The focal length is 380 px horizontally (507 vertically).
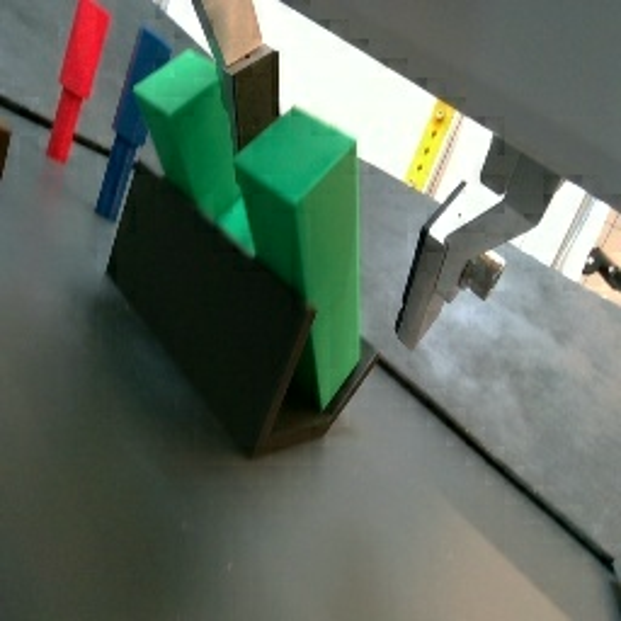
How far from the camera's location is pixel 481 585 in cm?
15.8

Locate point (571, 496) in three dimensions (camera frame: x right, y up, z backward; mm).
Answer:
(203, -104, -284)

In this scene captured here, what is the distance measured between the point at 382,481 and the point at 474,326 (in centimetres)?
23.2

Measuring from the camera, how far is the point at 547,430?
0.312 meters

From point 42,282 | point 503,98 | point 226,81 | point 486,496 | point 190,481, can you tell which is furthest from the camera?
point 486,496

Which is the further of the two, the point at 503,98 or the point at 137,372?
the point at 137,372

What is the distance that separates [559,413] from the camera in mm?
318

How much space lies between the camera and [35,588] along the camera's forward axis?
2.88 inches

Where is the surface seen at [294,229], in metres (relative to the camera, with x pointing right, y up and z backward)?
(-0.003, 0.020, -0.120)

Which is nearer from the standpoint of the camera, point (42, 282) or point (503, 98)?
point (503, 98)

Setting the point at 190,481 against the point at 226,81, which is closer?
the point at 190,481

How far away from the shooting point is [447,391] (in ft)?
1.105

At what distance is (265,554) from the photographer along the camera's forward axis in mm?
110

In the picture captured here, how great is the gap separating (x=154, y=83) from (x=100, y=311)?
78 mm

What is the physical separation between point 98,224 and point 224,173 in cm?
12.4

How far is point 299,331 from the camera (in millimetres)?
133

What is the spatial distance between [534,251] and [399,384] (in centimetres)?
25.0

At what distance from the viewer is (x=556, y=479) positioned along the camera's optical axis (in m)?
0.291

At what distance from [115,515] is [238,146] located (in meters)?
0.105

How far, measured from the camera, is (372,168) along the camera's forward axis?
515 mm

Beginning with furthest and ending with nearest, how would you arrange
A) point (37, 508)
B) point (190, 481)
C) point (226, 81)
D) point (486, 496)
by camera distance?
1. point (486, 496)
2. point (226, 81)
3. point (190, 481)
4. point (37, 508)

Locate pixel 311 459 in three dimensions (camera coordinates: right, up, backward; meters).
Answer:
(0.004, -0.048, -0.165)

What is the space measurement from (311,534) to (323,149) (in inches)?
3.78
